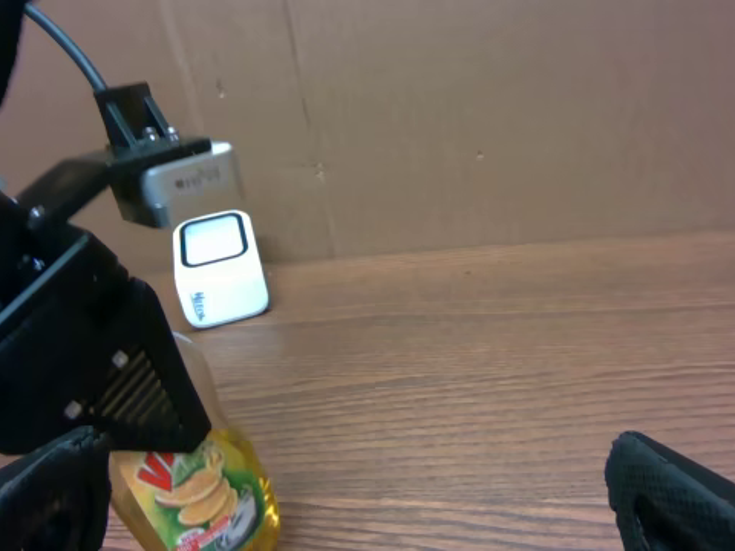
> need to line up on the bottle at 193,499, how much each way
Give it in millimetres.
left 78 millimetres / down 108 millimetres
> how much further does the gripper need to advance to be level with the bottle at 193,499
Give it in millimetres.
83 millimetres
